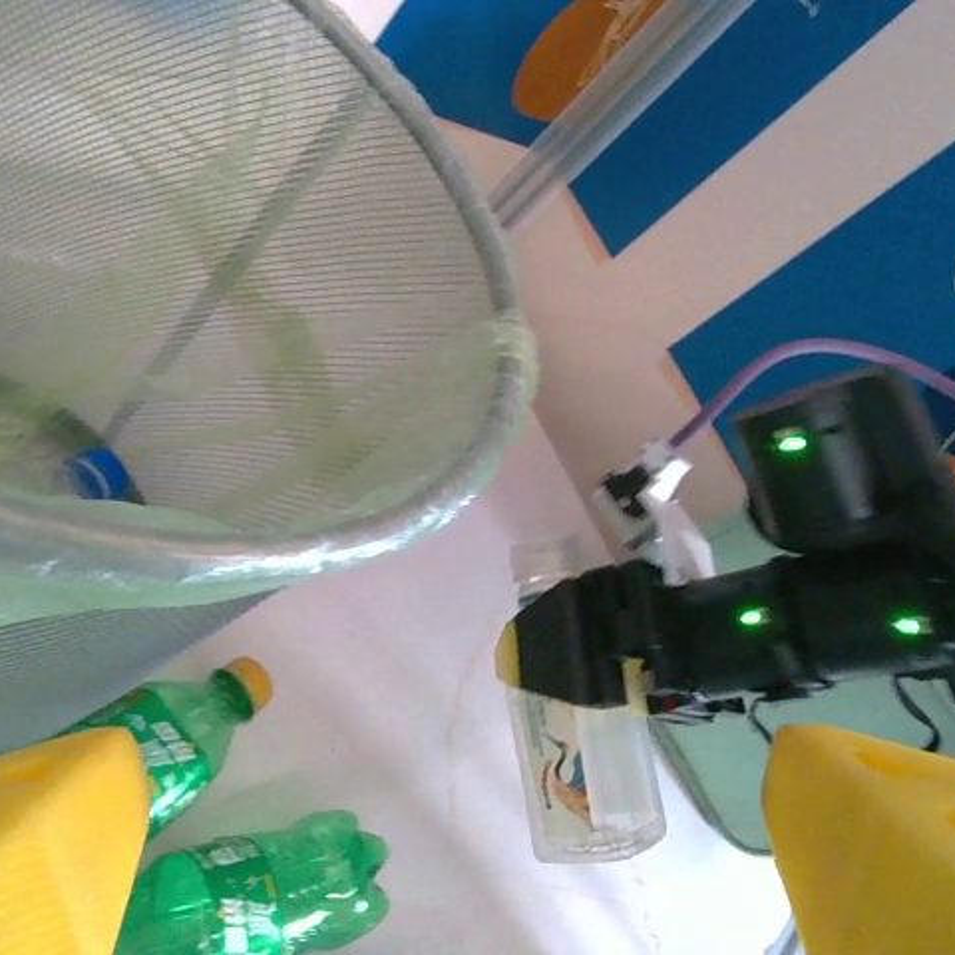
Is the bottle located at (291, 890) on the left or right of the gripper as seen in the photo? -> left
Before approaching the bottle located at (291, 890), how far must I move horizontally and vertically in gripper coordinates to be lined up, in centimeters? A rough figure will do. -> left 7 centimeters, down 25 centimeters
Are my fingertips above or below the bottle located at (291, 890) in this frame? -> above
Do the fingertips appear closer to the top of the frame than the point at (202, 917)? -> yes
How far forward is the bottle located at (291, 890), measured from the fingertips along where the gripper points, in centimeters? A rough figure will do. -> 17 centimeters
